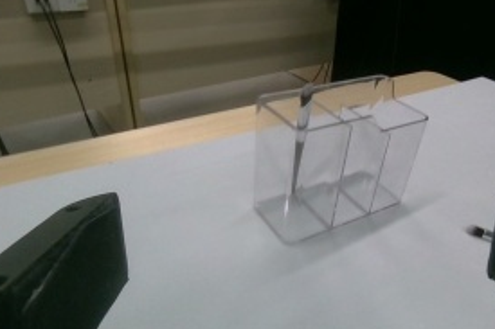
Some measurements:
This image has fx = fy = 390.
Would a 20 centimetres slot accommodate the organizer near column 339, row 132 widthwise? -> yep
